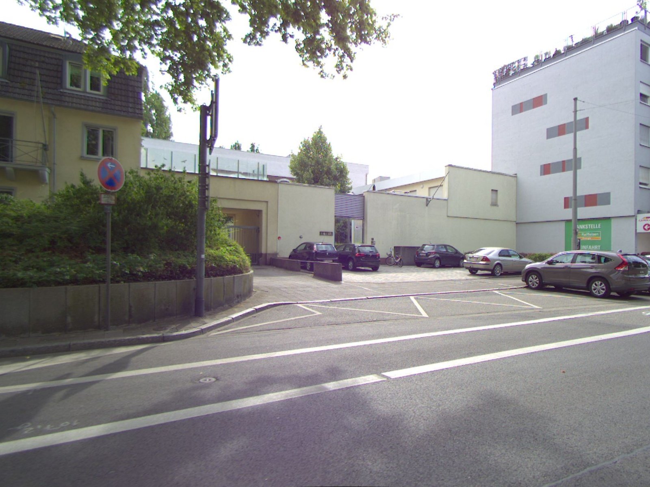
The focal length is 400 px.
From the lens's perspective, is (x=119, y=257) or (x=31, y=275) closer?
(x=31, y=275)

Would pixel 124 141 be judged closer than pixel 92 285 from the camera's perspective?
No

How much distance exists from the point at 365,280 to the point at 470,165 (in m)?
20.5

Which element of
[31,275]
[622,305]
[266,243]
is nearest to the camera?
[31,275]

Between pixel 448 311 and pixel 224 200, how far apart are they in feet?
54.7

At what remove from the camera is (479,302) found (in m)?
11.3

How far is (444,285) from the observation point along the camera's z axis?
15348 millimetres

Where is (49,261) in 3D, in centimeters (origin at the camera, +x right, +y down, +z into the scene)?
(-505, 32, 766)

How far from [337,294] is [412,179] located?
2527 cm

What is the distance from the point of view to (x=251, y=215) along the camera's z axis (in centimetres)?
2609

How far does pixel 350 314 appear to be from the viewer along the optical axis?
30.4 feet

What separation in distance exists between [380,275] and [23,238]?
12931 mm

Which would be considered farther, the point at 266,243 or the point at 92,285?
the point at 266,243

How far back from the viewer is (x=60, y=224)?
8380 millimetres

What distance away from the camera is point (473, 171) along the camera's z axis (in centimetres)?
3213

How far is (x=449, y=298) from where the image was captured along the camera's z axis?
1206cm

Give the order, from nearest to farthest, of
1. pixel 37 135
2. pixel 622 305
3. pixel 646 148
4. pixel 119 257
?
pixel 119 257, pixel 622 305, pixel 37 135, pixel 646 148

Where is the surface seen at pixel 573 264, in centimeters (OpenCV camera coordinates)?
(931, 76, 1444)

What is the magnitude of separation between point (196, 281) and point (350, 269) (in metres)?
12.0

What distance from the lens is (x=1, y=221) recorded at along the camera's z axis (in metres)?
8.45

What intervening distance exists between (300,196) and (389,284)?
12.1 metres

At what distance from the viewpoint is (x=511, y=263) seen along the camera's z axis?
69.7ft

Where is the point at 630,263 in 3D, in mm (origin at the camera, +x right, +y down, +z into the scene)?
(10522, 678, 13183)
